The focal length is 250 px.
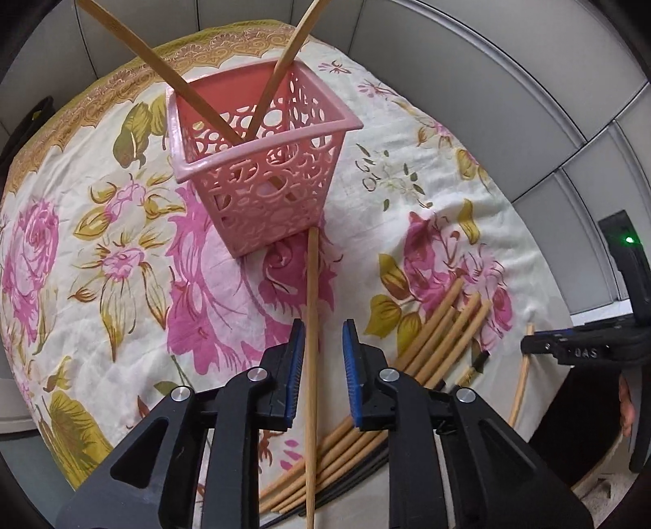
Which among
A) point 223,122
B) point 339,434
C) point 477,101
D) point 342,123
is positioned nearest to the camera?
point 342,123

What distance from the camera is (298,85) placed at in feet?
0.372

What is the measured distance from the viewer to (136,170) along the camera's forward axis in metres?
0.175

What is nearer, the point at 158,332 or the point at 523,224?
the point at 158,332

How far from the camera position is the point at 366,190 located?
0.678 feet

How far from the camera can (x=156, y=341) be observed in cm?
14.1

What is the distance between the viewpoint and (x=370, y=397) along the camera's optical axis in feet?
0.232

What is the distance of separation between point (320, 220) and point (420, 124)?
0.188 metres

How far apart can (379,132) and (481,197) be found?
0.130 m

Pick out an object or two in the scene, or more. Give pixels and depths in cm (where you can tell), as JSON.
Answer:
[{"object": "floral tablecloth", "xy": [101, 243]}, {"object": "pink lattice holder", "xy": [260, 162], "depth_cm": 9.4}]

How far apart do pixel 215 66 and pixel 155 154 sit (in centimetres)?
17.3

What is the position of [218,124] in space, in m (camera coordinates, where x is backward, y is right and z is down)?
(-0.111, -0.058, -0.077)

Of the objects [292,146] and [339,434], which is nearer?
[292,146]

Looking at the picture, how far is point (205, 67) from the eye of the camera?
232 mm

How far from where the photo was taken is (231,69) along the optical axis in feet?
0.324

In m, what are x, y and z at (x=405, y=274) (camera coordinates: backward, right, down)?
(-0.187, 0.061, 0.007)

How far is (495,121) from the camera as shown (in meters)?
0.454

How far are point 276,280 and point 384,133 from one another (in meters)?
0.189
